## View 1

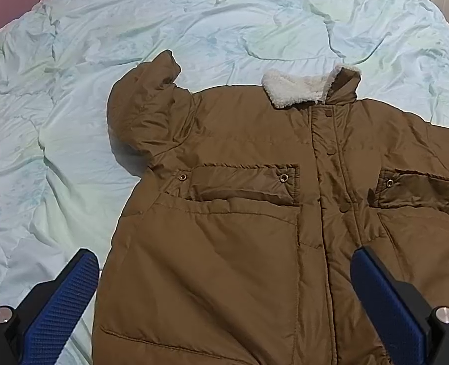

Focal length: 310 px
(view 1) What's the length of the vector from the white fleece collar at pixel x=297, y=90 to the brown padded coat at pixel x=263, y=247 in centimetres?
41.3
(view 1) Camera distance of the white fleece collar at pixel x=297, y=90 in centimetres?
61.3
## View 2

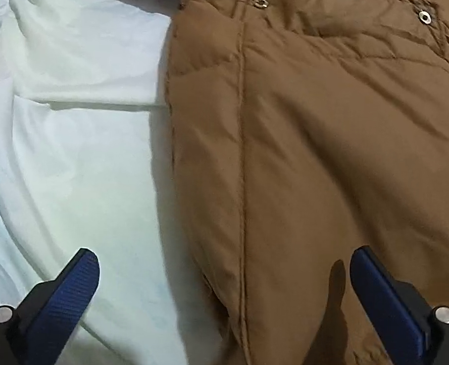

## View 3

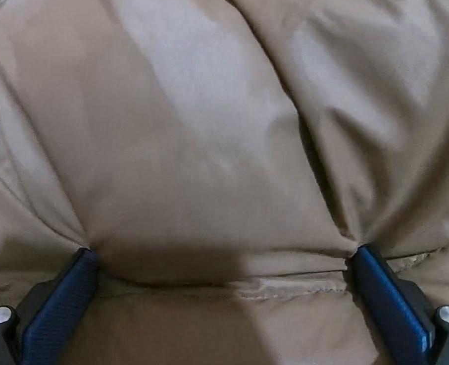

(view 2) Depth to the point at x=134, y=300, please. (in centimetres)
15.2
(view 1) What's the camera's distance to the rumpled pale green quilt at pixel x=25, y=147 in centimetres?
54.8
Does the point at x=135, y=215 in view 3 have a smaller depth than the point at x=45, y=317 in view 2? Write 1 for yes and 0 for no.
0
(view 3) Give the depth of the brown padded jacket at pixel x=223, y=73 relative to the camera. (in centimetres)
8.2
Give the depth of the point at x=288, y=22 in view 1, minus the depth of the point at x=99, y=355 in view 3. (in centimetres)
84.7
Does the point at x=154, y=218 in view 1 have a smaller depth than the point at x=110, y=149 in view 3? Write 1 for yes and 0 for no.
0
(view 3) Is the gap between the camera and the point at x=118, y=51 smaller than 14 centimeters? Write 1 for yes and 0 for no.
1
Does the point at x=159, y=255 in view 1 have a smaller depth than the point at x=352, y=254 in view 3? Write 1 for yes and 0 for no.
0
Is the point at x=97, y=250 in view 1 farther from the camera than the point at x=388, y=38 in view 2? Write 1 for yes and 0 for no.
1
